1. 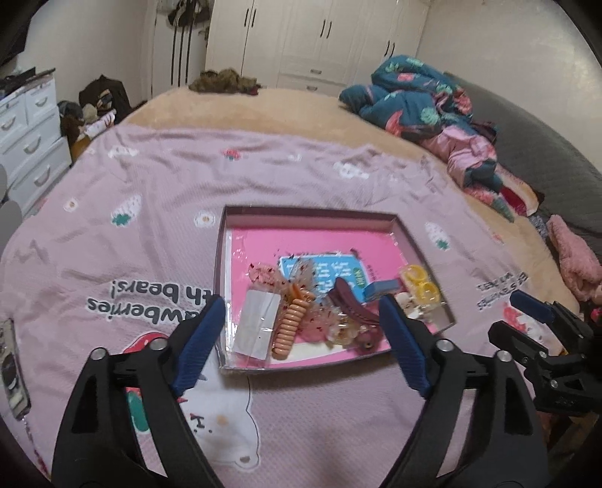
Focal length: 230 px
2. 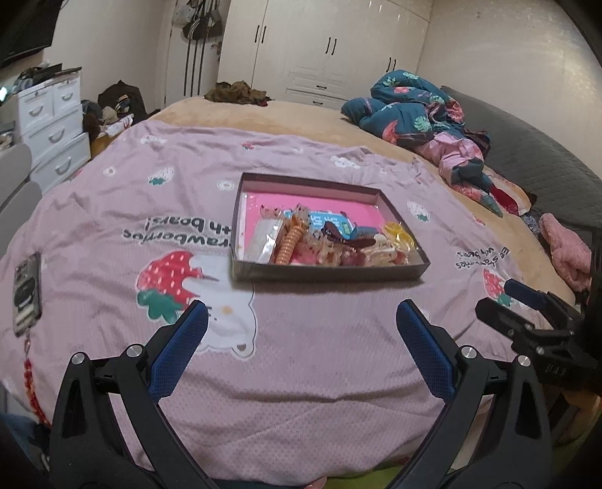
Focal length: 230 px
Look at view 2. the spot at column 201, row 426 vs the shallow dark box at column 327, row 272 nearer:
The spot at column 201, row 426.
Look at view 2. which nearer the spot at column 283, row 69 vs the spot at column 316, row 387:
The spot at column 316, row 387.
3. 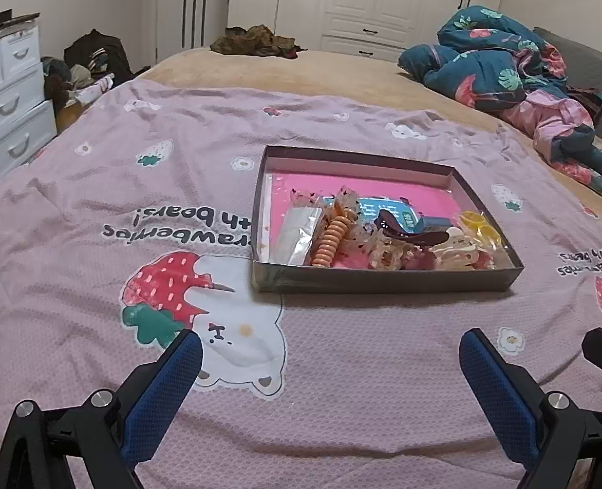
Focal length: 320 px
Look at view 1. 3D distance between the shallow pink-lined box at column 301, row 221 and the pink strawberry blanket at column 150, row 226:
9.3 in.
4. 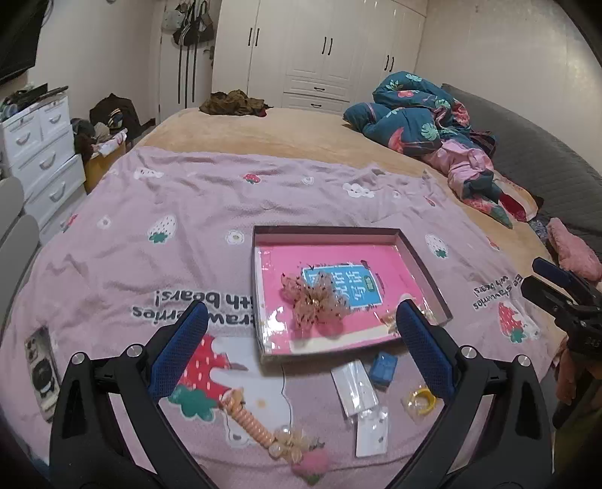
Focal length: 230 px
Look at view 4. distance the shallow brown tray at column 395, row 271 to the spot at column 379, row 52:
111.4 in.
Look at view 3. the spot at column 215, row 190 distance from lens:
15.2 in.
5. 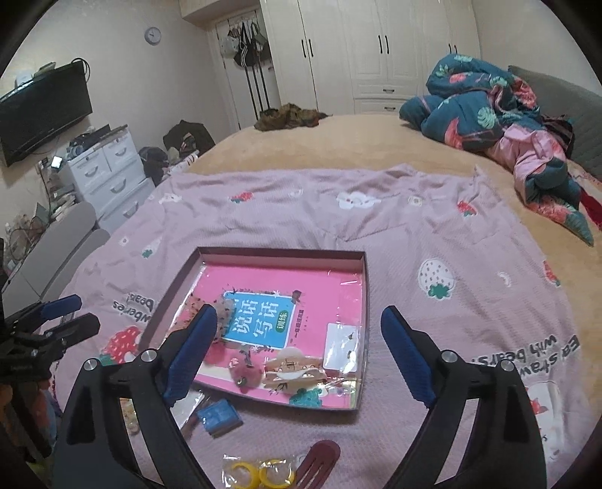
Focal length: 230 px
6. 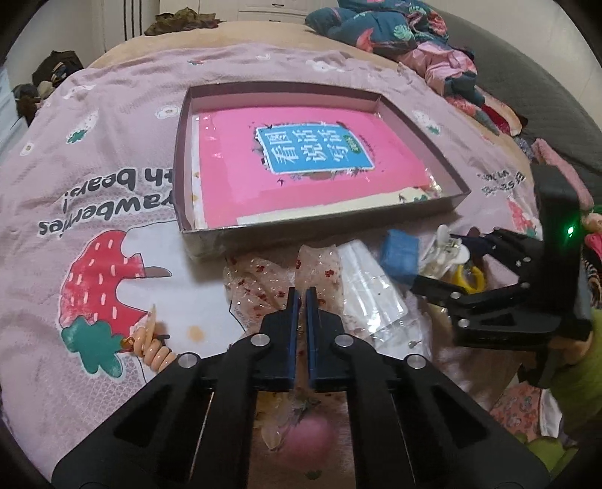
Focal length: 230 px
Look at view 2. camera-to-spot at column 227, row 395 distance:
6.7 in.
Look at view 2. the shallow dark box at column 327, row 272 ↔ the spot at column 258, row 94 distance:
56.8 in.
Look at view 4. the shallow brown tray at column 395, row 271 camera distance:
16.3 in.
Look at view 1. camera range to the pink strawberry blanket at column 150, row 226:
11.6 in.
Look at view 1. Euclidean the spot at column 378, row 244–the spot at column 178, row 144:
20.0 in.
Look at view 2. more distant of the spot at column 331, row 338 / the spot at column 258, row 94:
The spot at column 258, row 94.
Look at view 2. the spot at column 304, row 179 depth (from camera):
17.9 in.
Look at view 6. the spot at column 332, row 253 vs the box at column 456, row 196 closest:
The spot at column 332, row 253.
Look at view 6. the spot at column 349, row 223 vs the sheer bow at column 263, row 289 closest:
The sheer bow at column 263, row 289.
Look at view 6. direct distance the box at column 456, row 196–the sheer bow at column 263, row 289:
8.7 in.
